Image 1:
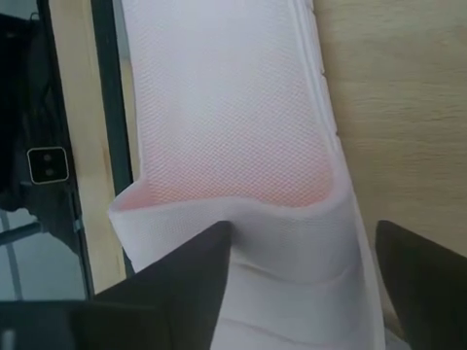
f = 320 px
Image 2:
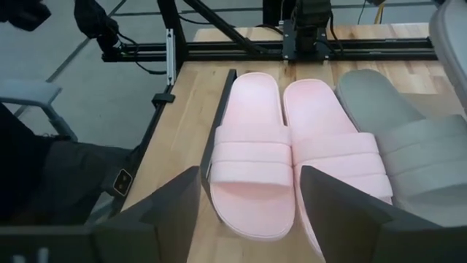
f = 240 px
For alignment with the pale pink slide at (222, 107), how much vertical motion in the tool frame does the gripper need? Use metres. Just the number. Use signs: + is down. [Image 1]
-0.04
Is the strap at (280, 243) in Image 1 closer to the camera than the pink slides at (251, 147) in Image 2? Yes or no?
Yes.
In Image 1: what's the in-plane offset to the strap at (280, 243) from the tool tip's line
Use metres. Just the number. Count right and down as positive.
-0.01, 0.01
